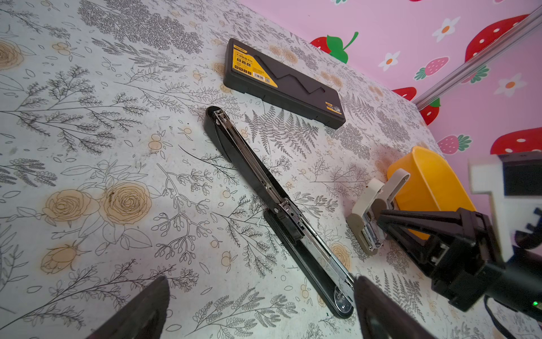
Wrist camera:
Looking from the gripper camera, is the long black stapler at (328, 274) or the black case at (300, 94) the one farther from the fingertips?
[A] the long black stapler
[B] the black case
[B]
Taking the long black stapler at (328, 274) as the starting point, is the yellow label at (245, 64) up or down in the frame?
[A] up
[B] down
[A]
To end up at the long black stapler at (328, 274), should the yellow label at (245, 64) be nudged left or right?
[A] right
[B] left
[A]
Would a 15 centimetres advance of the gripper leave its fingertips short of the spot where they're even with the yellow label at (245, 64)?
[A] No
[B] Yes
[B]
